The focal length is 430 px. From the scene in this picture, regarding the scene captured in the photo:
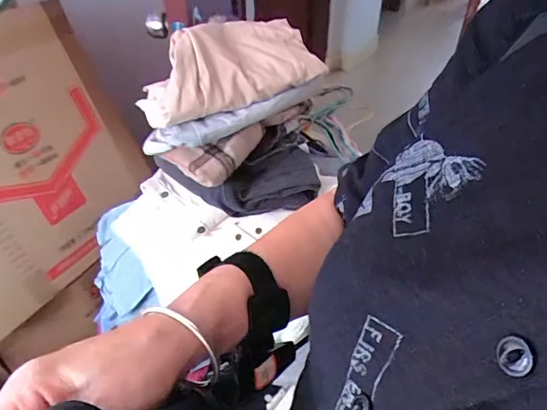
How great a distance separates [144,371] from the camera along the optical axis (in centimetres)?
21.8

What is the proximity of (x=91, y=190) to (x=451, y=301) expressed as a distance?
3.094ft

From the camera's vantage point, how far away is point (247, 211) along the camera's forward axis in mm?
669

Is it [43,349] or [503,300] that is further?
[43,349]

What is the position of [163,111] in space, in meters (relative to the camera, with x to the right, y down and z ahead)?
(-0.151, -0.128, 0.588)

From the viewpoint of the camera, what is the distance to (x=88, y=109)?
955 mm

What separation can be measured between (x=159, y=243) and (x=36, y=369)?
1.624 ft

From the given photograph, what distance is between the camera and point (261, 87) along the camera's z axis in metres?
0.599

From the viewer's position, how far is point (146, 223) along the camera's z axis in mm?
724

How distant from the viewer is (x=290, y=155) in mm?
720

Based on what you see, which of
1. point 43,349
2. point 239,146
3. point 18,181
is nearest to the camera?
point 239,146

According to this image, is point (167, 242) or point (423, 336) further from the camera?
point (167, 242)

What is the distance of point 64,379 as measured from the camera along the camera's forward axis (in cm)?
21.3

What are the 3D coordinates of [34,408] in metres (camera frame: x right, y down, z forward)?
(-0.115, 0.098, 0.206)

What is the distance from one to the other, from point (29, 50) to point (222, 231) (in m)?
0.512

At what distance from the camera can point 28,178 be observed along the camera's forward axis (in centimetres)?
86.4

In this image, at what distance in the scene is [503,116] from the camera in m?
0.191

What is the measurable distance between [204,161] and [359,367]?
459 mm

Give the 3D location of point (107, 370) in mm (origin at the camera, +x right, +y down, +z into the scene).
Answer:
(-84, 84, 216)

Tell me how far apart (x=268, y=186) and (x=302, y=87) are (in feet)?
0.517

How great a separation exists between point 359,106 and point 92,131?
1.923ft

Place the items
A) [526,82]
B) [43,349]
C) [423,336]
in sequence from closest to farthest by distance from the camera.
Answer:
[423,336], [526,82], [43,349]

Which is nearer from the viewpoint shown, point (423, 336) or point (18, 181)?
point (423, 336)
